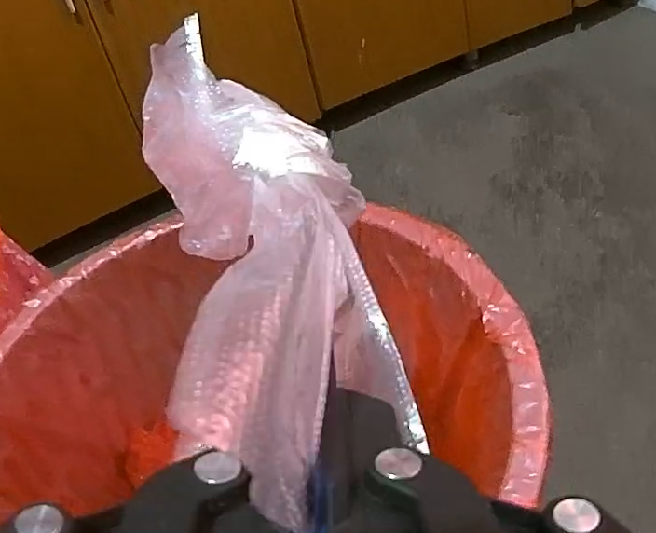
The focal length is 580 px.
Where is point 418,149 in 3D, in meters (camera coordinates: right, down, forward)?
(0.194, -0.246, 1.189)

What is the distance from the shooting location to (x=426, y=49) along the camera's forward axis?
4.111ft

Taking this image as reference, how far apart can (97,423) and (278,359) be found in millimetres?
272

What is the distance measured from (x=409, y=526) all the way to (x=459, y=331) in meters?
0.198

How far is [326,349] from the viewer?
107 mm

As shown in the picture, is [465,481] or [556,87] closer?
[465,481]

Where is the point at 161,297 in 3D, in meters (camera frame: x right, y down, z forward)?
(-0.102, 0.020, 0.343)

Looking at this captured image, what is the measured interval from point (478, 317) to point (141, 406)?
0.753ft

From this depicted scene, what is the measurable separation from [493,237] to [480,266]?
744 millimetres

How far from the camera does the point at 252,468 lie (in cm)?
9.1

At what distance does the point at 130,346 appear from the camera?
0.341m

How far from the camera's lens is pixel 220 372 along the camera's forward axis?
0.106 metres

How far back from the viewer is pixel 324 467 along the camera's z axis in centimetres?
8.9

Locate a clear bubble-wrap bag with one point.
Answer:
[252, 184]

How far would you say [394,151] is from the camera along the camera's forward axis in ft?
3.943

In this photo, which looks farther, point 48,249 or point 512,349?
point 48,249

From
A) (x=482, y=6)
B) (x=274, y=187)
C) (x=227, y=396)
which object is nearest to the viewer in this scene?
(x=227, y=396)

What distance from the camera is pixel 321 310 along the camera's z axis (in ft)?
0.361
